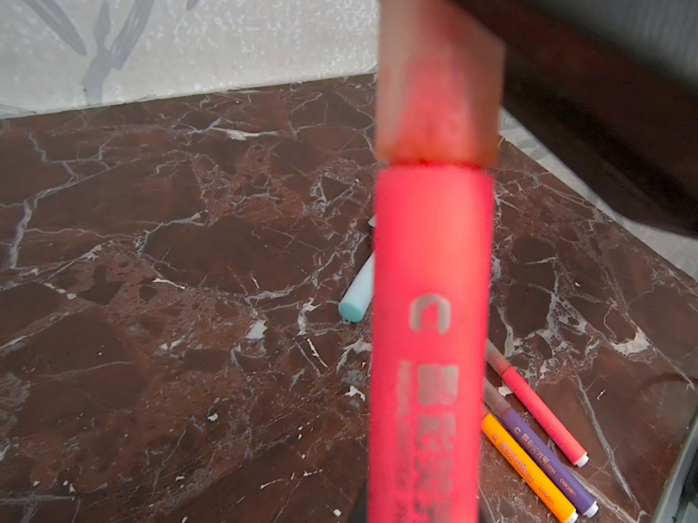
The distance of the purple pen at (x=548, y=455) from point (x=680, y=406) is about 20.0 cm.
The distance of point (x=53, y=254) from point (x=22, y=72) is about 25.8 cm.
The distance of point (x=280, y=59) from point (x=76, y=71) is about 27.7 cm.
